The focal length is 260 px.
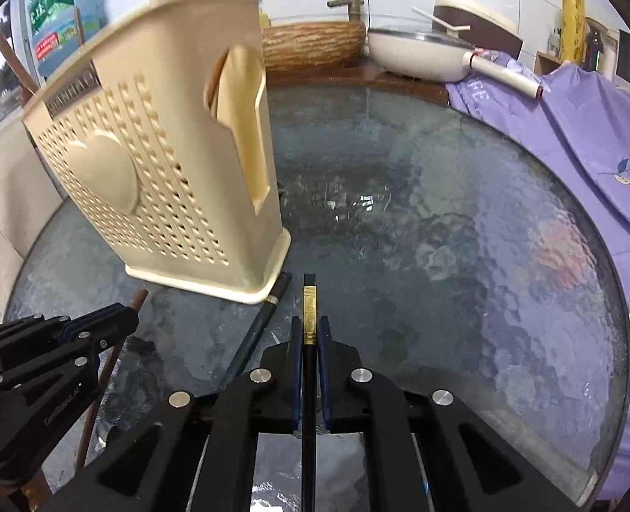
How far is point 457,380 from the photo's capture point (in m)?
0.119

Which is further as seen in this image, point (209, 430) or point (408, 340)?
point (408, 340)

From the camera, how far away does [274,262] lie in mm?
165

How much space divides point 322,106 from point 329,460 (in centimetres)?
44.2

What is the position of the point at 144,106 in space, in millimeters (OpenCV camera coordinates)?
(-55, -49, 62)

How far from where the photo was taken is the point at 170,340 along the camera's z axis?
144 mm

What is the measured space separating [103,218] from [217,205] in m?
0.098

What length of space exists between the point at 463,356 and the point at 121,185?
0.200 m

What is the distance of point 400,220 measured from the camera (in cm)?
19.8

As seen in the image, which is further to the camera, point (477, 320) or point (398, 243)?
point (398, 243)

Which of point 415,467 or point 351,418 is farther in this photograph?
point 351,418

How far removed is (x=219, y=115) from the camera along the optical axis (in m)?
0.078

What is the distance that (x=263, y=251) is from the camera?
0.480ft

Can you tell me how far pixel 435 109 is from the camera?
0.372m

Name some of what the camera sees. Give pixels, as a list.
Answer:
- gold band [310,317]

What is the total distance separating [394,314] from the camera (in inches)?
5.86

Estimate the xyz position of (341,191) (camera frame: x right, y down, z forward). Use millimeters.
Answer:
(23, -56, 224)

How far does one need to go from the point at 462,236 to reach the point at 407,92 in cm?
47.1
